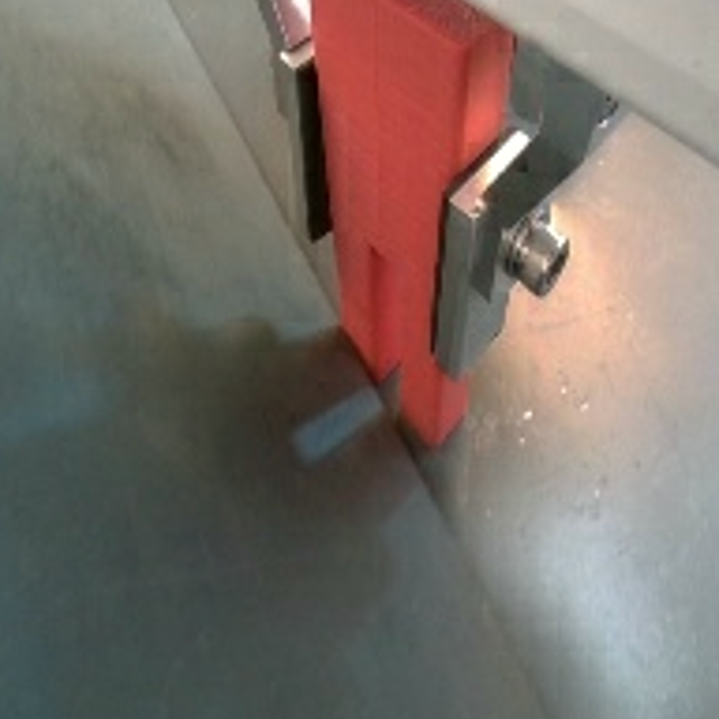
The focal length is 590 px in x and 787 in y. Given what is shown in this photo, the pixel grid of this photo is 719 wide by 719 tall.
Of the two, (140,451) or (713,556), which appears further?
(713,556)

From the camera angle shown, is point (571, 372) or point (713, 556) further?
point (571, 372)

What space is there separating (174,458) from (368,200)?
6.2 centimetres

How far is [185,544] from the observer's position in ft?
0.322

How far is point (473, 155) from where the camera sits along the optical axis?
11.1 centimetres

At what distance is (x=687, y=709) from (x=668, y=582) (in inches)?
0.95

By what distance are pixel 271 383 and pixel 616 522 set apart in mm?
100

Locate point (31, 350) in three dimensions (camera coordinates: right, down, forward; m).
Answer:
(-0.058, -0.001, 0.103)

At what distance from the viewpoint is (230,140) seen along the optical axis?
8.50 inches

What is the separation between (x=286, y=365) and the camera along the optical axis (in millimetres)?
150

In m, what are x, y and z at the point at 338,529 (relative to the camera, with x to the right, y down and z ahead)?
(-0.004, 0.027, 0.124)

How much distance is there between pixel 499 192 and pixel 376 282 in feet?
0.191

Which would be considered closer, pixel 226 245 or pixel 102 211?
pixel 102 211

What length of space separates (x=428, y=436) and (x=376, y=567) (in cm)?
5.2

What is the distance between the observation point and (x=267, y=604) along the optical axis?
101 mm

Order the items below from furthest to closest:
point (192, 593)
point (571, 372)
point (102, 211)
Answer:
point (571, 372), point (102, 211), point (192, 593)

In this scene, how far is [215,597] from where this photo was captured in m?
0.095

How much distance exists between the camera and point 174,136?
188 millimetres

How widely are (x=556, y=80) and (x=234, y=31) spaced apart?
215mm

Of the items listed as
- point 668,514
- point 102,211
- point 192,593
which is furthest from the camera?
point 668,514

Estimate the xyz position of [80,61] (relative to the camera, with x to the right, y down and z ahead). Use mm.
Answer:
(-85, -68, 180)

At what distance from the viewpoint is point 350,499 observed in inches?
5.25

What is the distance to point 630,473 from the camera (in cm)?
16.8
